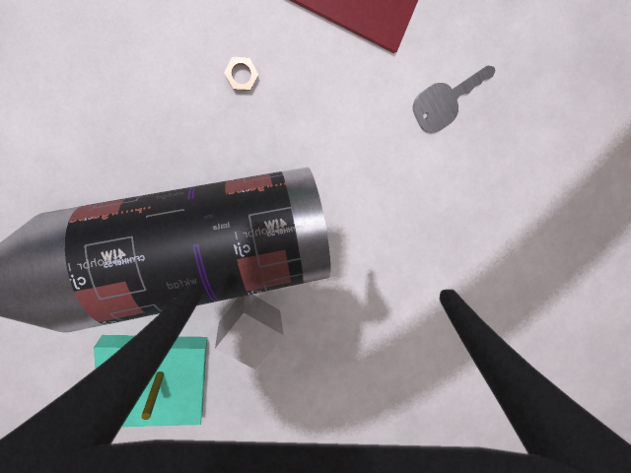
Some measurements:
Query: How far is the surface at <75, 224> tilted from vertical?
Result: about 31 deg
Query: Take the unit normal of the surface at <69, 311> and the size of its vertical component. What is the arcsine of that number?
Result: about 72 deg
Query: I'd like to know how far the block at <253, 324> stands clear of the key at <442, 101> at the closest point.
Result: about 16 centimeters
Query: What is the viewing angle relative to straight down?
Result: about 22 deg
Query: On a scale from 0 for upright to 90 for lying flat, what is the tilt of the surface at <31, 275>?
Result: about 70 deg
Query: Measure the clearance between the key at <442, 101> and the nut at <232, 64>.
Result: about 10 centimeters
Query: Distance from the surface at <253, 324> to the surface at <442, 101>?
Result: about 19 centimeters
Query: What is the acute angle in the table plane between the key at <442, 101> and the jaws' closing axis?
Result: about 33 deg
